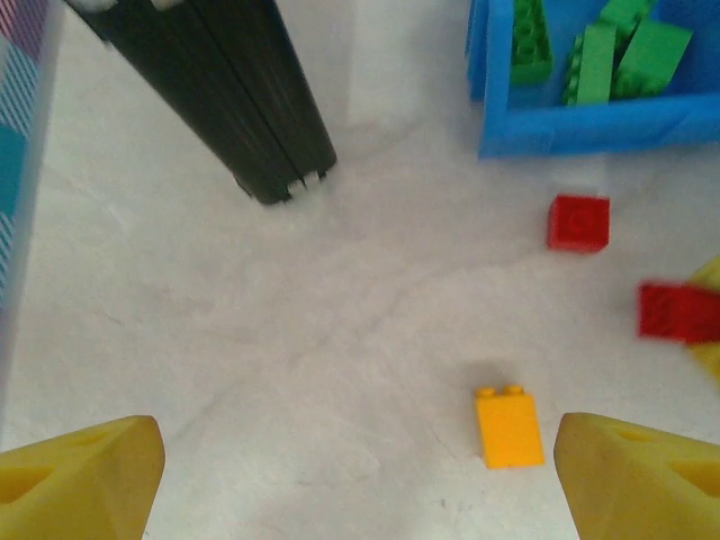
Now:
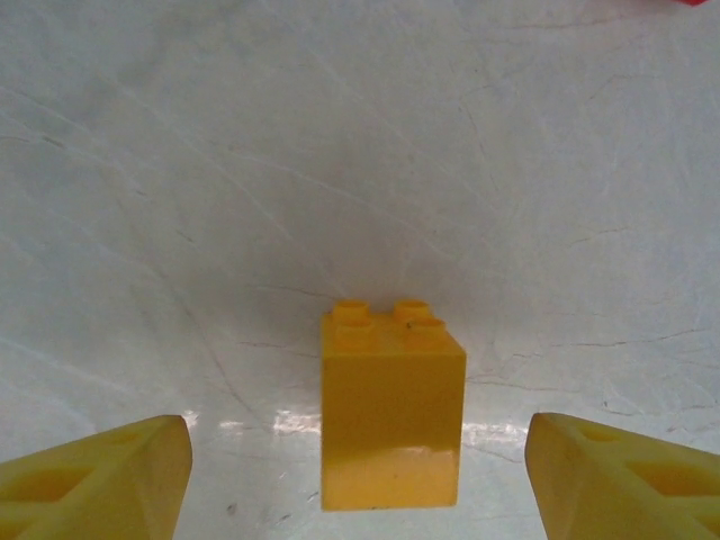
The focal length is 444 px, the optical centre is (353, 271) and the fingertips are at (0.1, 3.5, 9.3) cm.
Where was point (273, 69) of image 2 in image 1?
[437, 302]
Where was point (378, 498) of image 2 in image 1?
[510, 460]
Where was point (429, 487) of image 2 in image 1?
[530, 453]
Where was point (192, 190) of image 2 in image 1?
[412, 351]
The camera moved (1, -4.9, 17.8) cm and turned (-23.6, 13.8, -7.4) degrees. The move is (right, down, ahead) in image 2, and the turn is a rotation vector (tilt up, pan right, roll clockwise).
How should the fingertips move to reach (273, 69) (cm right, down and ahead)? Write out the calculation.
Same point in image 1: (437, 302)
Lens distortion: small
Corrected for the turn = (437, 302) rotated by (23.6, -13.8, 7.4) degrees = (337, 118)
Disparity in x = 337 − 273 = 64 px
Pixels from centre = 337 − 353 = -16 px
Depth = (focal length × move right − pixels from centre × move ahead) ÷ disparity = (444 × 1 − (-16) × 17.8) ÷ 64 = (444 − (-284.8)) ÷ 64 = 728.8 ÷ 64 = 11.4 cm
Right of the camera = (x − centre x) × depth ÷ focal length = (273 − 353) × 11.4 ÷ 444 = -2.1 cm
Down from the camera = (y − centre y) × depth ÷ focal length = (69 − 271) × 11.4 ÷ 444 = -5.2 cm
Offset = (right, down, depth) − fingertips = (-2.1, -5.2, 11.4) − (0.1, 3.5, 9.3) = (-2.2, -8.7, 2.1) cm
Between the fingers? no
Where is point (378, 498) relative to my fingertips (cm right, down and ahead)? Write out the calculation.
Same point in image 1: (510, 460)
Lens distortion: small
Corrected for the turn = (510, 460) rotated by (23.6, -13.8, 7.4) degrees = (377, 272)
Disparity in y = 272 − 498 = -226 px
Pixels from centre = 272 − 271 = 1 px
Depth = (focal length × move down − pixels from centre × move ahead) ÷ disparity = (444 × (-4.9) − 1 × 17.8) ÷ (-226) = (-2175.6 − 17.8) ÷ (-226) = -2193.4 ÷ (-226) = 9.7 cm
Right of the camera = (x − centre x) × depth ÷ focal length = (378 − 353) × 9.7 ÷ 444 = 0.5 cm
Down from the camera = (y − centre y) × depth ÷ focal length = (498 − 271) × 9.7 ÷ 444 = 5.0 cm
Offset = (right, down, depth) − fingertips = (0.5, 5.0, 9.7) − (0.1, 3.5, 9.3) = (0.4, 1.5, 0.4) cm
Between the fingers? maybe
